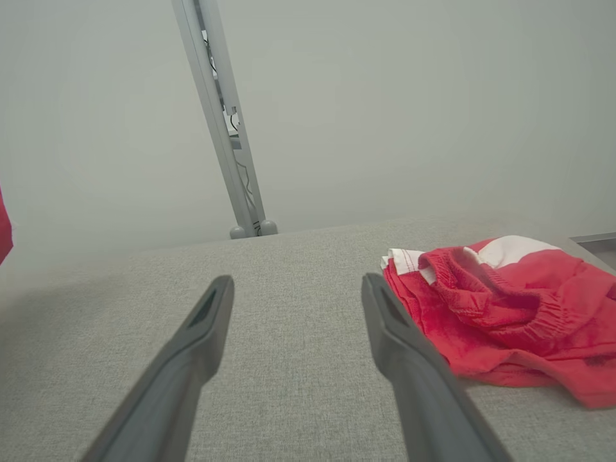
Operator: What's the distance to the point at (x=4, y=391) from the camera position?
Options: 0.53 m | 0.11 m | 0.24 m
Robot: 0.24 m
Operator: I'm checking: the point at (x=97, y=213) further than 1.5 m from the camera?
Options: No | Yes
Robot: No
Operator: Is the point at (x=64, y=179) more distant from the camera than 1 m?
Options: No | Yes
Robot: No
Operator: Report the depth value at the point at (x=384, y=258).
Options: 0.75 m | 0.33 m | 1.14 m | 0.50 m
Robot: 0.33 m
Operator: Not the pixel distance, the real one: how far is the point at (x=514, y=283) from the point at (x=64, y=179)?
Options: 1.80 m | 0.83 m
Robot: 0.83 m
